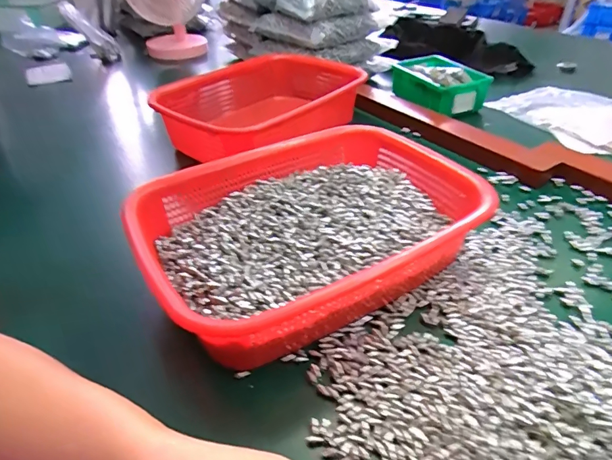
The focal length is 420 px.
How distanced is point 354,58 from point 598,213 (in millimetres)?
503

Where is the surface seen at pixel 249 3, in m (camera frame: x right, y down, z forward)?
(-0.110, -0.436, 0.805)

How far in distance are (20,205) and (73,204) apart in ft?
0.707

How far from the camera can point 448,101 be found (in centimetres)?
63.6

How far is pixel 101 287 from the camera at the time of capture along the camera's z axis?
4.243 feet

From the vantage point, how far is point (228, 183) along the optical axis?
41.3 cm

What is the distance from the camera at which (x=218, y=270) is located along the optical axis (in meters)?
0.321

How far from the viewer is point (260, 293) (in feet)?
1.039

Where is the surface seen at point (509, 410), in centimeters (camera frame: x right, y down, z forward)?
(12.8, 11.4, 26.4)

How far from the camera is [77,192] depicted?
1028 mm

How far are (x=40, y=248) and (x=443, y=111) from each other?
1.156m

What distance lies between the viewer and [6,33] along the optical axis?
0.972 metres

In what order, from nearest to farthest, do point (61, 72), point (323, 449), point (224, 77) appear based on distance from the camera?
point (323, 449) → point (224, 77) → point (61, 72)

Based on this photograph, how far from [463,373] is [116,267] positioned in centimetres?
115.8

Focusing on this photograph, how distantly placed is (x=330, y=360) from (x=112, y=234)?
0.998 metres

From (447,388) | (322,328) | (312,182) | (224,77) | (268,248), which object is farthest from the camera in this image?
(224,77)

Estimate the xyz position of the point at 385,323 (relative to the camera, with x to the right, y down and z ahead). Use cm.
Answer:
(6.4, 7.5, 33.5)

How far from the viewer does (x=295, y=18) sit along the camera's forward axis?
72.9 cm

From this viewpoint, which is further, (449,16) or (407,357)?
(449,16)

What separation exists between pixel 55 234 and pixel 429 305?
1.146 meters

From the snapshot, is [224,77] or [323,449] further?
[224,77]

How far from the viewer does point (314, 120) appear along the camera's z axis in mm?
567

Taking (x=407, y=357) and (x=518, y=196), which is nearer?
(x=407, y=357)
